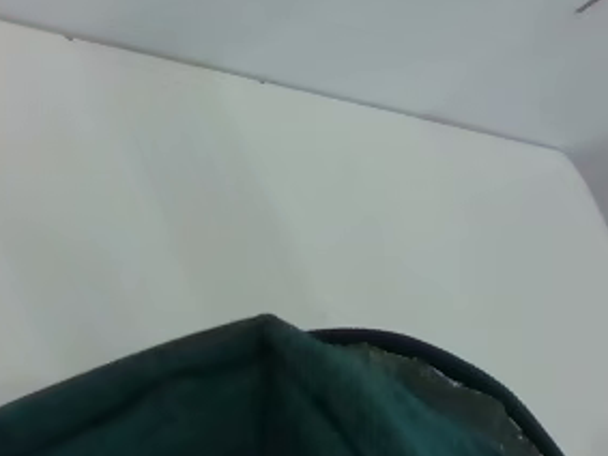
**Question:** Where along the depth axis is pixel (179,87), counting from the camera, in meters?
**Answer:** Pixel (179,87) sits about 0.577 m away.

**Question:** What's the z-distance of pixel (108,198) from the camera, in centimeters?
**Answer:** I'd say 49.8 cm.

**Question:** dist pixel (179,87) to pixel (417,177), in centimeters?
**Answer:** My estimate is 18.8 cm.

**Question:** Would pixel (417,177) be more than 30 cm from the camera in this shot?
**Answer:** Yes.

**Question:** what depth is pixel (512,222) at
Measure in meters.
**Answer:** 0.792 m, roughly.

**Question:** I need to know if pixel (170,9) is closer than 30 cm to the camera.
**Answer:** No.

